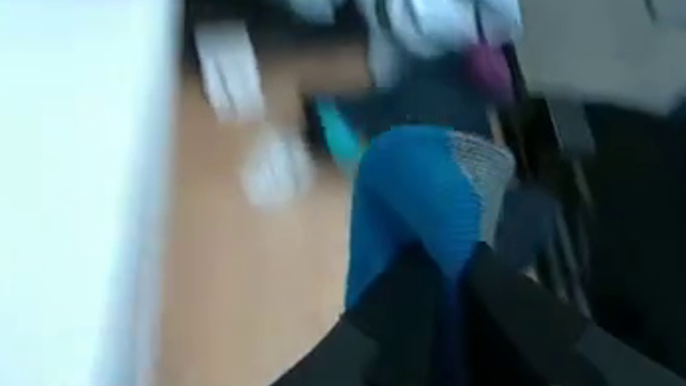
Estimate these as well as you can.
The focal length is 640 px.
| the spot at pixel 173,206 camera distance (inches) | 15.6 |
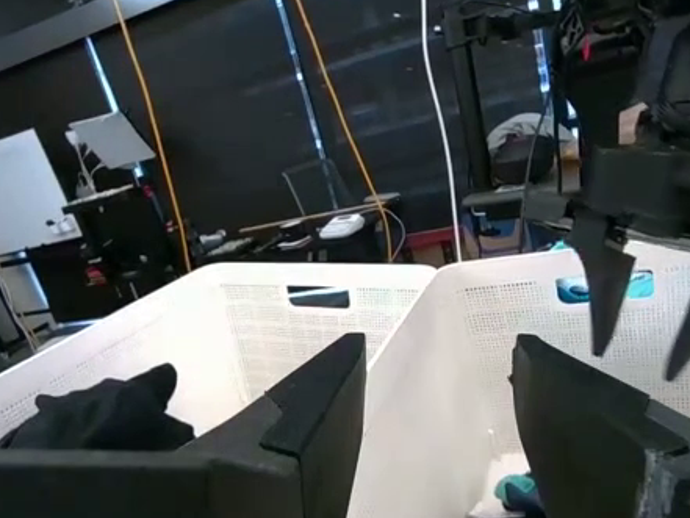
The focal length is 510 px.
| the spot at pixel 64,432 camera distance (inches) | 12.3 |
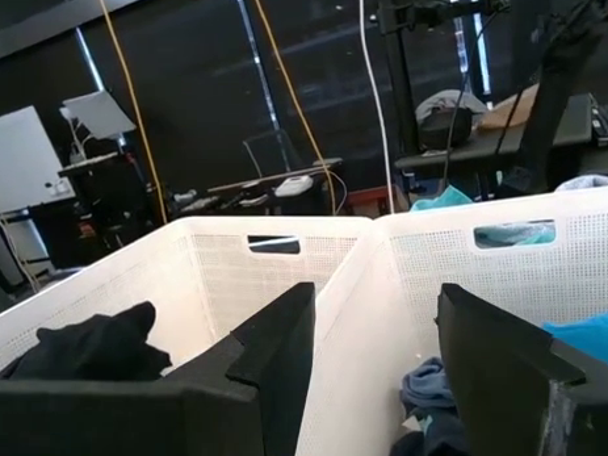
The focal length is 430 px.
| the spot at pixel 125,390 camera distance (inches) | 1.4 |
